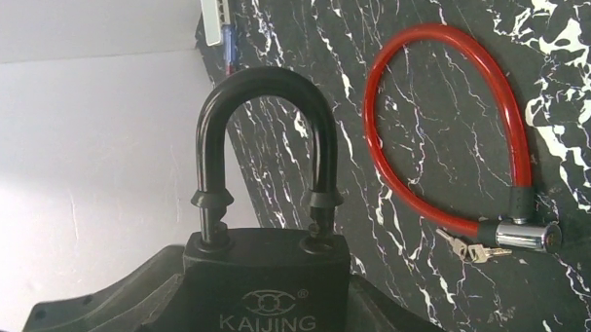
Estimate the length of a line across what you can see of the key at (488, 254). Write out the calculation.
Actual span ≈ 3.9 cm
Opposite edges: (467, 254), (511, 254)
Span in the image = 511 - 467 = 44 px
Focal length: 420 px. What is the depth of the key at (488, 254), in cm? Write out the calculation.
Distance from the camera = focal length · actual span / span in the image = 420 · 3.9 / 44 = 37.2 cm
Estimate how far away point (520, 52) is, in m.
0.316
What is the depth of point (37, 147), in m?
0.775
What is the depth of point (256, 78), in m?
0.114
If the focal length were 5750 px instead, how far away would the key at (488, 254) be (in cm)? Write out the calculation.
Distance from the camera = focal length · actual span / span in the image = 5750 · 3.9 / 44 = 509.7 cm
